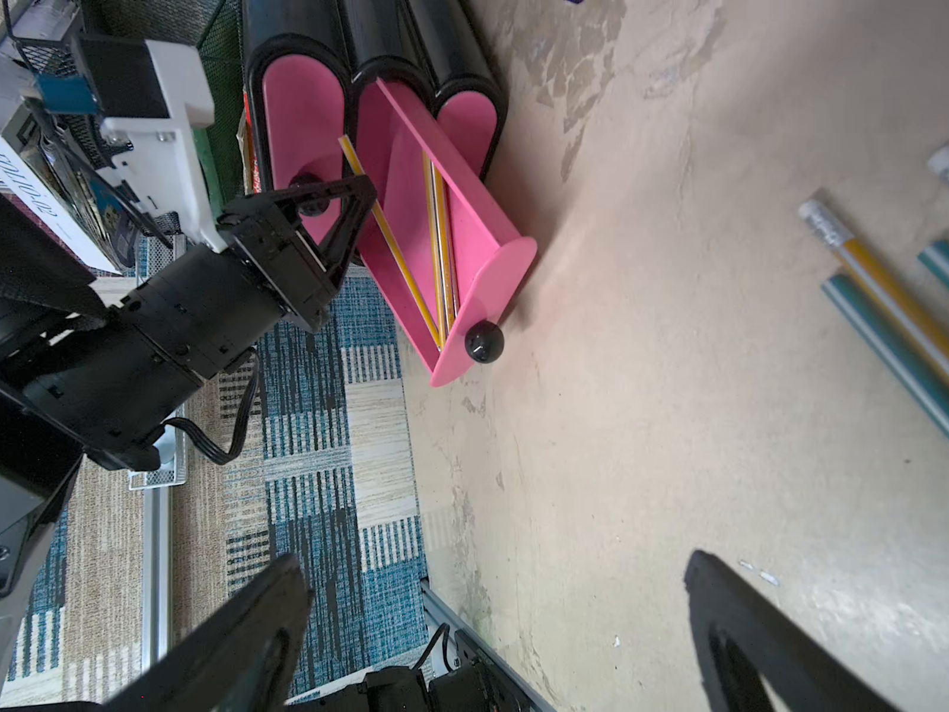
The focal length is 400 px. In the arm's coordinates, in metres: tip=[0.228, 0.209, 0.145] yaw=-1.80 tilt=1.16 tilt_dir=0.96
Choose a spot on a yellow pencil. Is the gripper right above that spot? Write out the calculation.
Yellow pencil: pixel (344, 142)
Where the gripper would land: (816, 482)
Error right in the image ~ -0.242 m
Error up in the image ~ 0.169 m
Image right, in the arm's axes = (cos(yaw), sin(yaw)) = (cos(-1.80), sin(-1.80)) = (-0.227, -0.974)
Image up, in the arm's axes = (-sin(yaw), cos(yaw)) = (0.974, -0.227)
Move = error right * image right + error up * image up = -0.242 * (-0.227, -0.974) + 0.169 * (0.974, -0.227) = (0.220, 0.197) m
Goal = tip + move = (0.228, 0.209) + (0.220, 0.197) = (0.448, 0.406) m
Distance to move = sqrt(0.220**2 + 0.197**2) = 0.295 m
Lined up (within 0.02 m)? 0.295 >= 0.02, so no
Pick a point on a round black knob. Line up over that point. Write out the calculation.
Round black knob: pixel (483, 337)
Where the gripper would land: (816, 482)
Error right in the image ~ -0.196 m
Error up in the image ~ 0.039 m
Image right, in the arm's axes = (cos(yaw), sin(yaw)) = (cos(-1.80), sin(-1.80)) = (-0.227, -0.974)
Image up, in the arm's axes = (-sin(yaw), cos(yaw)) = (0.974, -0.227)
Move = error right * image right + error up * image up = -0.196 * (-0.227, -0.974) + 0.039 * (0.974, -0.227) = (0.082, 0.182) m
Goal = tip + move = (0.228, 0.209) + (0.082, 0.182) = (0.310, 0.391) m
Distance to move = sqrt(0.082**2 + 0.182**2) = 0.200 m
Lined up to begin with (within 0.02 m)? 0.200 >= 0.02, so no
